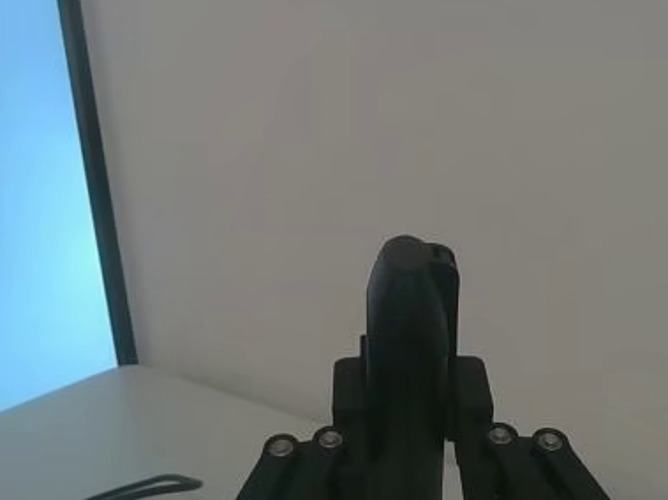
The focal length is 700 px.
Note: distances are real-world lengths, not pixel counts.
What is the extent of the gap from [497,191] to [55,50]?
679mm

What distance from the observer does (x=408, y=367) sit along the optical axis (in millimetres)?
153

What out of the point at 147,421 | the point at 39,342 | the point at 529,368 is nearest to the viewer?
the point at 529,368

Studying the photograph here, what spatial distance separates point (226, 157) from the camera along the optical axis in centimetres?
67.5

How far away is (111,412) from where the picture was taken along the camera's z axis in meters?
0.692

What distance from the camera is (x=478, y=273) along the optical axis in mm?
523

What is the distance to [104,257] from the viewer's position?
820 mm

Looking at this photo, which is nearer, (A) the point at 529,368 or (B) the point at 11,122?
(A) the point at 529,368

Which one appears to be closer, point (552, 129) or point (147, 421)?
point (552, 129)

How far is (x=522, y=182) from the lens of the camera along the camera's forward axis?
1.583ft

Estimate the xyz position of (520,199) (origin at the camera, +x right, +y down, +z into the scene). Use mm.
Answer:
(133, -36, 487)

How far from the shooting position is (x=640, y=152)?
16.72 inches

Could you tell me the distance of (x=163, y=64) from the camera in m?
0.705

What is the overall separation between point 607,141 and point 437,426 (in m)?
0.339

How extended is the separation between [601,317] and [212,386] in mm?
445

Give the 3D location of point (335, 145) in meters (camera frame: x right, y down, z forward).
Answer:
(0.002, -0.089, 0.585)

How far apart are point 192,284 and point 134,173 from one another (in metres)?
0.142

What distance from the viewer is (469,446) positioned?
0.152 metres

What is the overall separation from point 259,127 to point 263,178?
0.155ft

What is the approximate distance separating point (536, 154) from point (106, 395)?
19.96 inches

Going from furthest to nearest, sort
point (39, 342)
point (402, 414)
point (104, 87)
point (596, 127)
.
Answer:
1. point (39, 342)
2. point (104, 87)
3. point (596, 127)
4. point (402, 414)

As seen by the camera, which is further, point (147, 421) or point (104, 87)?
point (104, 87)

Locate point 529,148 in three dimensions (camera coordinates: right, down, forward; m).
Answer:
(0.137, -0.071, 0.474)
